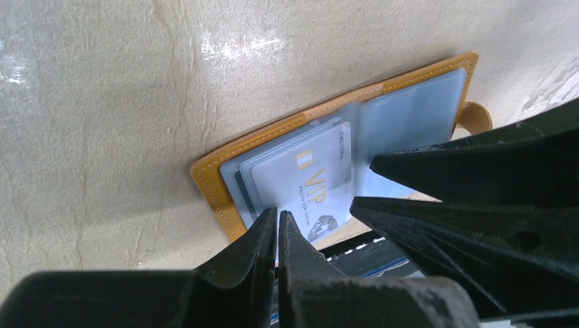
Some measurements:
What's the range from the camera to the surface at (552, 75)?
About 23cm.

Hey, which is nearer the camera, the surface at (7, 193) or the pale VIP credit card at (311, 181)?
The surface at (7, 193).

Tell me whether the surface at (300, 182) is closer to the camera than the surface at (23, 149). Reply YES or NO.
NO.

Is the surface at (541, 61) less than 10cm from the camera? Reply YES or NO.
NO.

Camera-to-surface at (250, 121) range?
About 13cm.

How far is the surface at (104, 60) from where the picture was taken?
About 9cm.

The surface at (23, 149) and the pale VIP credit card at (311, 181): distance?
About 12cm.

